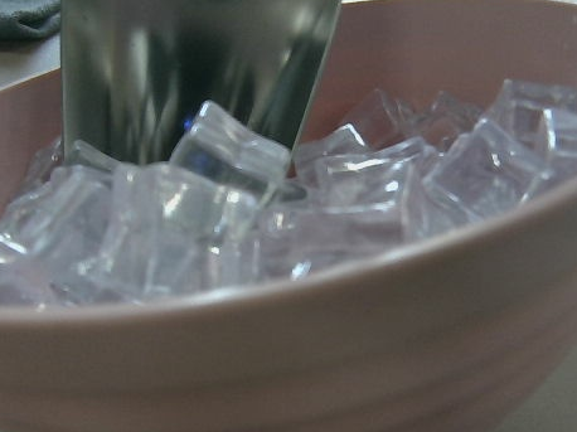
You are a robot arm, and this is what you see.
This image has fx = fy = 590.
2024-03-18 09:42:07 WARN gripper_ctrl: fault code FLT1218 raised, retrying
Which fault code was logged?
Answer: FLT1218
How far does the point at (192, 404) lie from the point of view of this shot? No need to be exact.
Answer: 9 centimetres.
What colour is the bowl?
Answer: Dusty pink
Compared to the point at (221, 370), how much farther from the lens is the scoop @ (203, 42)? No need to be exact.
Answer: 10 centimetres.
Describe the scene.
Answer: A rounded container is filled with clear, ice-like cubes, seen from close up. A shiny metal object reaches down into the cubes from above. A bit of dark fabric is visible in the top left corner.
